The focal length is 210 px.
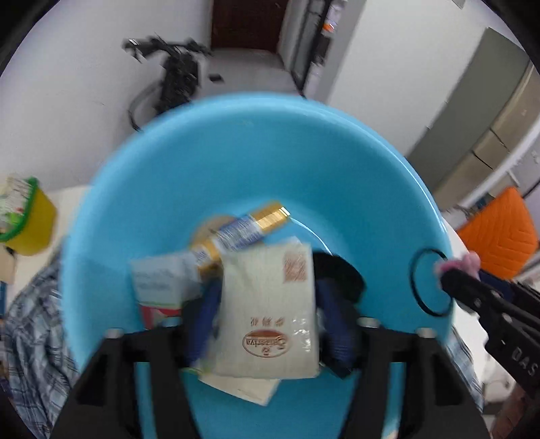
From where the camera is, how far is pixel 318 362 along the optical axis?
8.0cm

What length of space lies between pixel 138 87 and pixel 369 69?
148.1 cm

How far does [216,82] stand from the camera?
1.842 metres

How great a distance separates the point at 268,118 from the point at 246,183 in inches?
2.74

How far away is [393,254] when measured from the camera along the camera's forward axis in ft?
0.589

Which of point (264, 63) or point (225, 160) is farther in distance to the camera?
point (264, 63)

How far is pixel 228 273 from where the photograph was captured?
107 millimetres

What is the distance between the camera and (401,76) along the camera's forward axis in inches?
34.58

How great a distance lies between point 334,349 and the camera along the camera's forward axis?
0.066 m

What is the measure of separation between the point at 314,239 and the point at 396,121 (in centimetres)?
160.7

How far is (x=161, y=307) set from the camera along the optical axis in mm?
121

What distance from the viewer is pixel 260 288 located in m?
0.101

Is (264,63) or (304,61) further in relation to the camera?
(264,63)

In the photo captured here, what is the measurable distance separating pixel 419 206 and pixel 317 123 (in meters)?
0.114

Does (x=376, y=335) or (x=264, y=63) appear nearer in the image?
(x=376, y=335)

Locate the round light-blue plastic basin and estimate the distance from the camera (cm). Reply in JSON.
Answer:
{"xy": [257, 162], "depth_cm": 17.7}

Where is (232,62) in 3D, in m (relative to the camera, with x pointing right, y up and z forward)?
(-0.537, 2.379, 2.242)

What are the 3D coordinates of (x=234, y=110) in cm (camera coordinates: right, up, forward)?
(-2.7, 8.7, 13.5)

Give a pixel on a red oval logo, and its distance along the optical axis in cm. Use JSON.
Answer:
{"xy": [266, 343], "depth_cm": 8.7}
